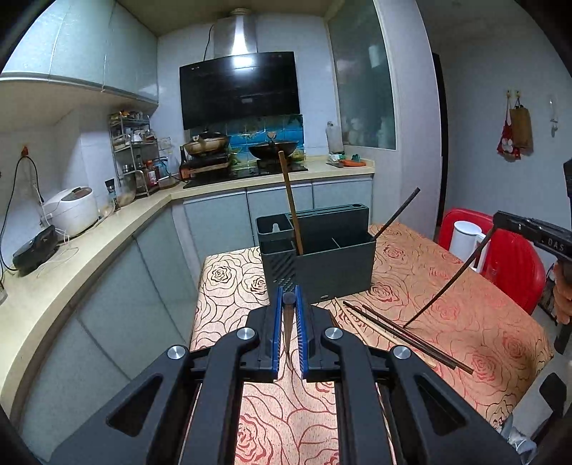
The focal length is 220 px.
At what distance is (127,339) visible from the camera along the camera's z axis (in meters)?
0.532

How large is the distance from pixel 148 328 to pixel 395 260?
2.895ft

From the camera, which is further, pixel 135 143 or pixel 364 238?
pixel 135 143

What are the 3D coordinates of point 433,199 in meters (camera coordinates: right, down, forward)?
(0.840, -0.216, 1.034)

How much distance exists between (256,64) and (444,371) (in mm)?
1799

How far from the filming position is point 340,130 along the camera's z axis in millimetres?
1539

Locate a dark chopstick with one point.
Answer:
(288, 322)

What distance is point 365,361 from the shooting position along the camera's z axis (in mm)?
63

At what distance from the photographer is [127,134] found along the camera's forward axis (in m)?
0.980

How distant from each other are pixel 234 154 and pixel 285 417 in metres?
1.669

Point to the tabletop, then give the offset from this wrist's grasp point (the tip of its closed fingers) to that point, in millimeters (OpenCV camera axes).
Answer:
(465, 322), offset (337, 124, 156)

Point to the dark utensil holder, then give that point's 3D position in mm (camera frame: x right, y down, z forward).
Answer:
[322,261], at (63, 41, 374)

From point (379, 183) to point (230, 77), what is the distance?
1.246m

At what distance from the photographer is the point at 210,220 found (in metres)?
1.200

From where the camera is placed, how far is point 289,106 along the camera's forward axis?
138.6cm

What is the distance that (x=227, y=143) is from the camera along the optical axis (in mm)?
1311

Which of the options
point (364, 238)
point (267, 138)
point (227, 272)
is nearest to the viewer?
point (364, 238)

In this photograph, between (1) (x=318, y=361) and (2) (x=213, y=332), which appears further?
(2) (x=213, y=332)

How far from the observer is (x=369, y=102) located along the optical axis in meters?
1.070

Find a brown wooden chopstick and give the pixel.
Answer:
(291,207)

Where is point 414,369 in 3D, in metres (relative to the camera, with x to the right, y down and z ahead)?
(0.044, 0.045, 0.056)
